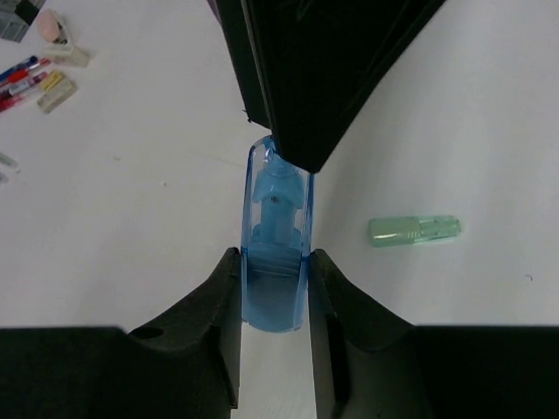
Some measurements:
measured depth of the point at (220,233) ... 429 mm.
more distant: the point at (383,267) or the point at (332,56) ... The point at (383,267).
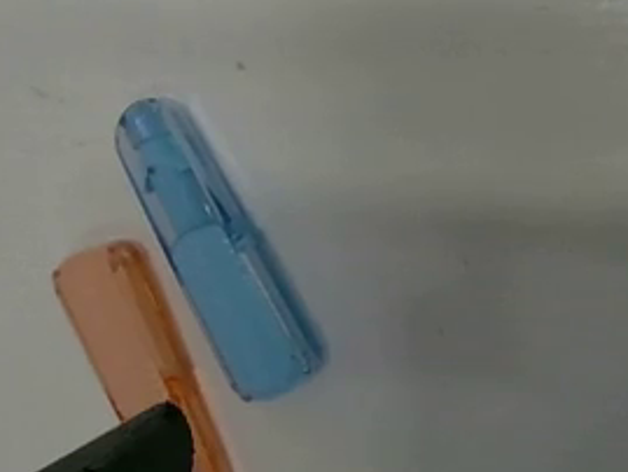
measured depth of the point at (605,440) ... 221 mm.
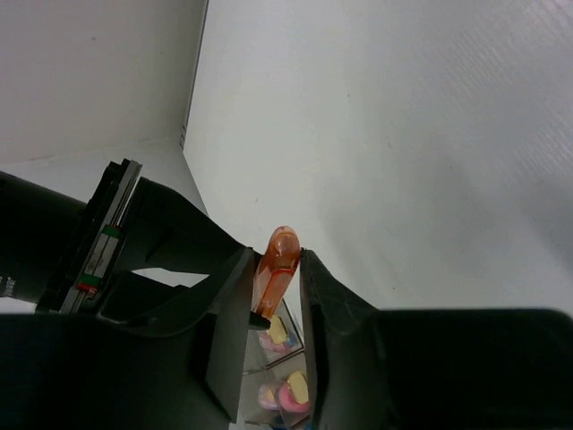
measured depth of the point at (323,245) ... 405 mm.
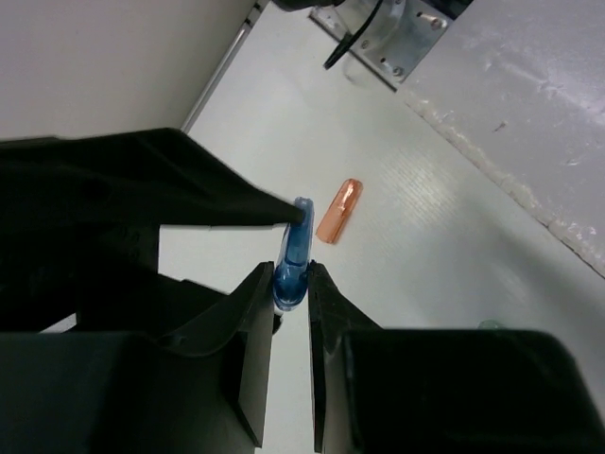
measured depth of the point at (157,155) ... 159 mm.
